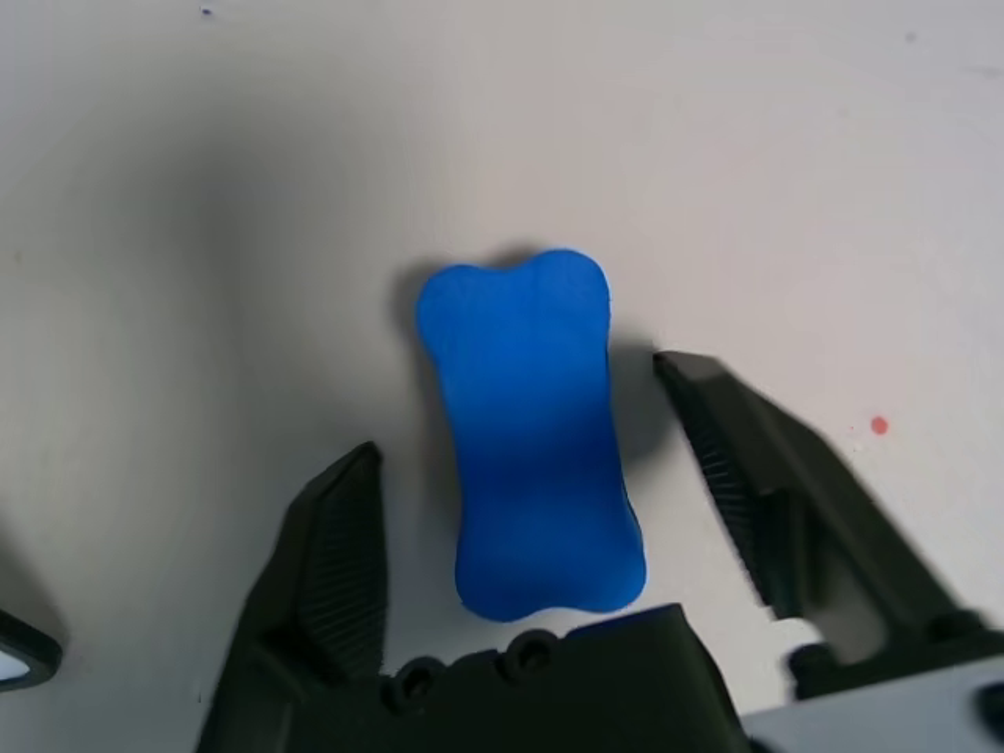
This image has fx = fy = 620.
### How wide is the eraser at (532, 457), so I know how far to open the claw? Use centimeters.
3.3 cm.

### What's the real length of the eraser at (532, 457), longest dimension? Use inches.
2.8 in.

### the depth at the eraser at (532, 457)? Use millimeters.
126 mm.

